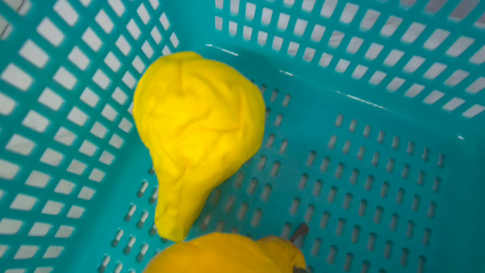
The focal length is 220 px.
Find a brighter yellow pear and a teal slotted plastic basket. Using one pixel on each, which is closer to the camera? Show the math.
Brighter yellow pear: at (196, 127), depth ≈ 8.8 cm
Teal slotted plastic basket: at (388, 168), depth ≈ 14.0 cm
Compare the depths: 8.8 < 14.0
Closer: brighter yellow pear
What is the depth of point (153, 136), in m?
0.094
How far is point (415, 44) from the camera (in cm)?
11.5
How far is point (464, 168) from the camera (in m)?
0.131
